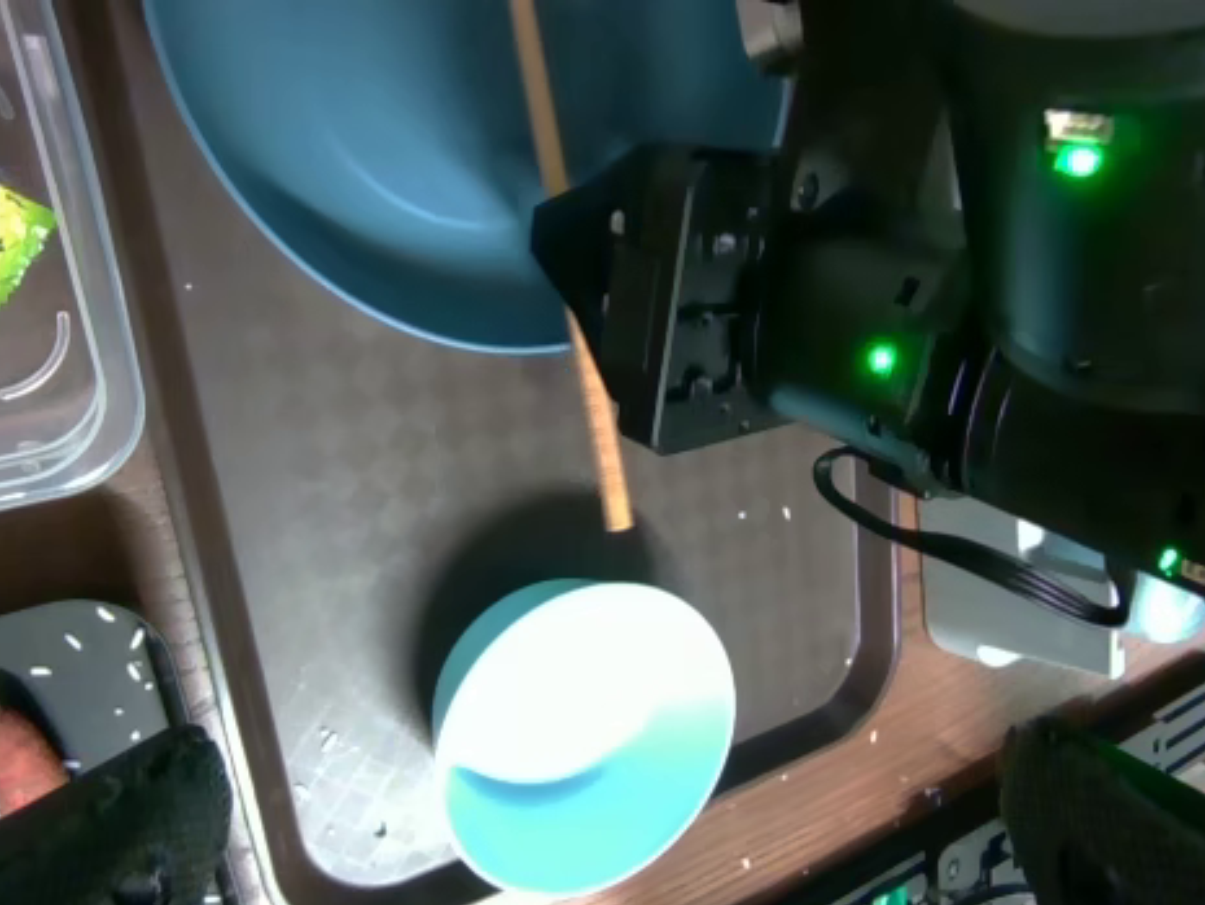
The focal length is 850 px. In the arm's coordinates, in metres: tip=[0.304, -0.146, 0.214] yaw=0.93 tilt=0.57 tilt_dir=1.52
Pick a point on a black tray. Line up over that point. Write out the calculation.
Black tray: pixel (379, 455)
Spot straight below the gripper: (299, 477)
Error right in the picture ≈ 0.027 m
Error up in the picture ≈ 0.007 m
Picture right, in the arm's axes = (cos(yaw), sin(yaw)) = (cos(0.93), sin(0.93)) = (0.598, 0.802)
Picture up, in the arm's axes = (-sin(yaw), cos(yaw)) = (-0.802, 0.598)
Move = error right × picture right + error up × picture up = 0.027 × (0.598, 0.802) + 0.007 × (-0.802, 0.598) = (0.011, 0.026) m
New position = tip + move = (0.304, -0.146) + (0.011, 0.026) = (0.315, -0.120) m
Distance to move = √(0.011² + 0.026²) = 0.028 m
Already lined up (within 0.02 m)? 0.028 ≥ 0.02, so no
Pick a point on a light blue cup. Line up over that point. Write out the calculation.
Light blue cup: pixel (563, 825)
Spot straight below the gripper: (299, 477)
Error right in the picture ≈ 0.091 m
Error up in the picture ≈ -0.143 m
Picture right, in the arm's axes = (cos(yaw), sin(yaw)) = (cos(0.93), sin(0.93)) = (0.598, 0.802)
Picture up, in the arm's axes = (-sin(yaw), cos(yaw)) = (-0.802, 0.598)
Move = error right × picture right + error up × picture up = 0.091 × (0.598, 0.802) + (-0.143) × (-0.802, 0.598) = (0.169, -0.013) m
New position = tip + move = (0.304, -0.146) + (0.169, -0.013) = (0.473, -0.159) m
Distance to move = √(0.169² + (-0.013)²) = 0.169 m
Already lined up (within 0.02 m)? 0.169 ≥ 0.02, so no
